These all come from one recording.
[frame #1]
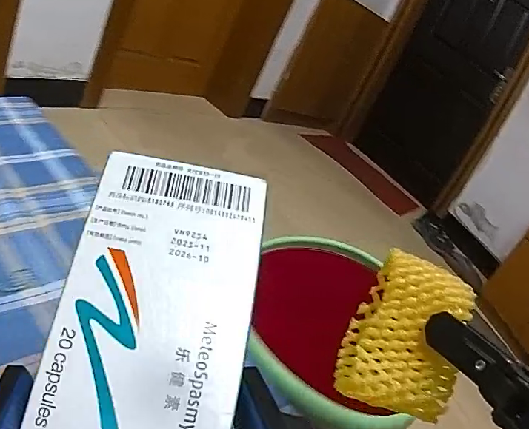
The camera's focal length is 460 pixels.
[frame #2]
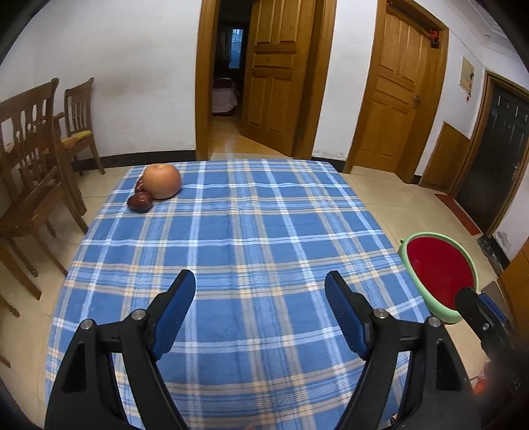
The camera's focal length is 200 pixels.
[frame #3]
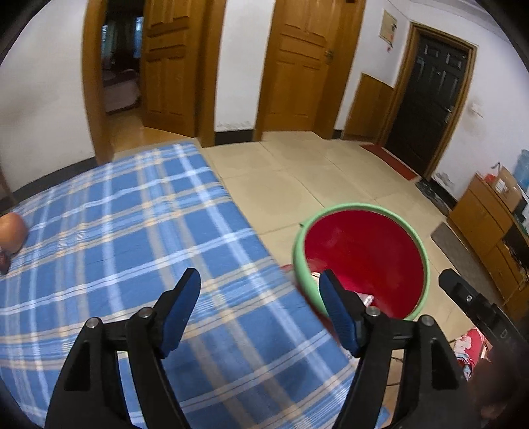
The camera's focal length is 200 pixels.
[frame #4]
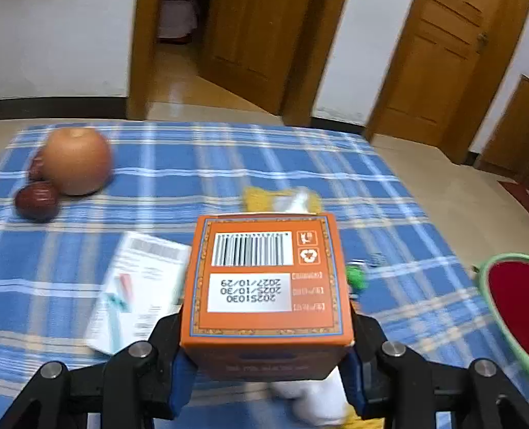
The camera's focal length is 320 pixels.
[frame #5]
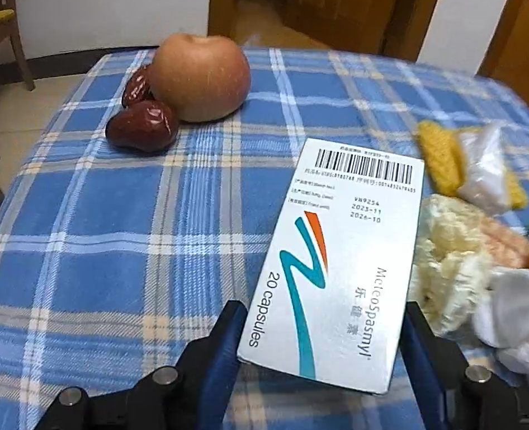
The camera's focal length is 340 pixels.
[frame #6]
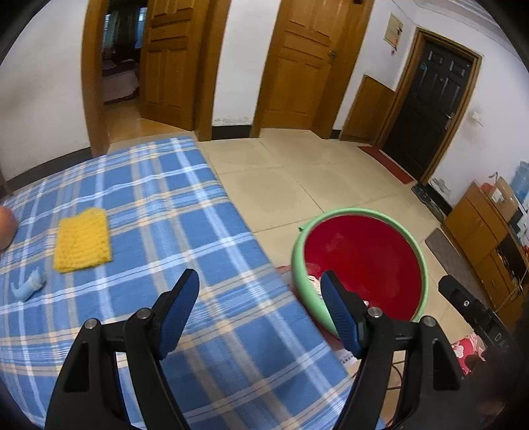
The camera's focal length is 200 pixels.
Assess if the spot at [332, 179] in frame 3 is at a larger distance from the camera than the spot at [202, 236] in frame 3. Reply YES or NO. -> YES
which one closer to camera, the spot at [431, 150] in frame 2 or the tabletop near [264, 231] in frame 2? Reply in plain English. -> From the camera's viewpoint, the closer of the spot at [431, 150] in frame 2 and the tabletop near [264, 231] in frame 2 is the tabletop near [264, 231] in frame 2.
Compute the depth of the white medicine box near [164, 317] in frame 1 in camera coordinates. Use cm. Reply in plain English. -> The white medicine box near [164, 317] in frame 1 has a depth from the camera of 10.8 cm.
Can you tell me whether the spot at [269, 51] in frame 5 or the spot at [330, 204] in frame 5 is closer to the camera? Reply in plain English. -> Depth-wise, of the spot at [269, 51] in frame 5 and the spot at [330, 204] in frame 5, the nearer is the spot at [330, 204] in frame 5.
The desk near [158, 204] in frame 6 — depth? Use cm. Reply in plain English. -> The desk near [158, 204] in frame 6 is at a depth of 24.3 cm.
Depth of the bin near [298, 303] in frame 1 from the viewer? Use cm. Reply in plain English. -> The distance between the lens and the bin near [298, 303] in frame 1 is 56.2 cm.
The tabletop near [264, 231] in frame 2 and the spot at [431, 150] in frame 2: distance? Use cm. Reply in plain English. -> Straight-line distance, the tabletop near [264, 231] in frame 2 to the spot at [431, 150] in frame 2: 246.7 cm.
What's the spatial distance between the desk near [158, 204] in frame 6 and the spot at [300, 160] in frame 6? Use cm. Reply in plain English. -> The real-world distance between the desk near [158, 204] in frame 6 and the spot at [300, 160] in frame 6 is approximately 148.6 cm.
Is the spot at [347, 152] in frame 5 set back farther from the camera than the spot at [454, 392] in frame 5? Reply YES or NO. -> YES
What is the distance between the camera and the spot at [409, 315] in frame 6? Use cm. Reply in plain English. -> The spot at [409, 315] in frame 6 appears at a camera distance of 23.0 cm.
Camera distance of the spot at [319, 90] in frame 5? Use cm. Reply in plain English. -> From the lens, the spot at [319, 90] in frame 5 is about 30.1 cm away.
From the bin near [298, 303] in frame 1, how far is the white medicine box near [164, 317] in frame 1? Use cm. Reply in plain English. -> The distance from the bin near [298, 303] in frame 1 to the white medicine box near [164, 317] in frame 1 is 46.7 cm.
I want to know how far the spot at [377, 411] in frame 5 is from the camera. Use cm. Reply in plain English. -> The distance between the lens and the spot at [377, 411] in frame 5 is 12.4 cm.
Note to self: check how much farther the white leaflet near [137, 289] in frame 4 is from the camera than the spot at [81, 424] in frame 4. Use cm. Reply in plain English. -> Seen from the camera, the white leaflet near [137, 289] in frame 4 lies further off than the spot at [81, 424] in frame 4 by about 13.2 cm.
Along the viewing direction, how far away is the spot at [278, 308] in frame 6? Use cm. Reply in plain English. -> From the lens, the spot at [278, 308] in frame 6 is about 18.6 cm away.
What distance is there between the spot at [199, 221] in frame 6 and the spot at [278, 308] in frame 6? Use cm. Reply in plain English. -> Measured point to point, the spot at [199, 221] in frame 6 and the spot at [278, 308] in frame 6 are 13.7 cm apart.
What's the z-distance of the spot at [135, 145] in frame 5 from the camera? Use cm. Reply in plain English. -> The camera is separated from the spot at [135, 145] in frame 5 by 21.8 cm.
